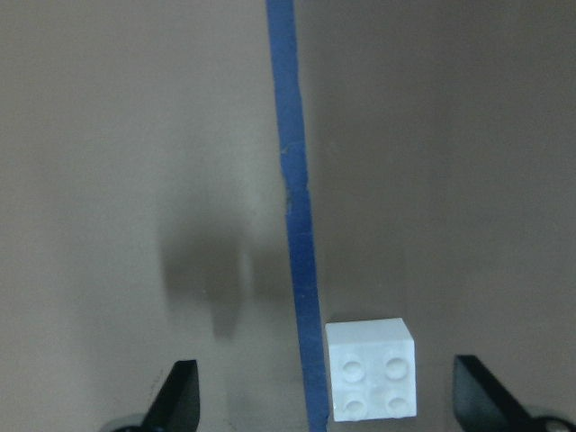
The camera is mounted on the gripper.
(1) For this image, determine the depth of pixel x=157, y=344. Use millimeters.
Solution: 179
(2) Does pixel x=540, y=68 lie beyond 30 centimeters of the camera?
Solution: no
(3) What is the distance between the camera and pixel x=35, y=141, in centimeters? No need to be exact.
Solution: 16
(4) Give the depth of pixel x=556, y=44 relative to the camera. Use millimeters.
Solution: 153
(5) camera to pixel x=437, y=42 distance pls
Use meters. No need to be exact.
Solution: 0.15
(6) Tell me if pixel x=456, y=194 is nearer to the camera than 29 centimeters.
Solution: yes
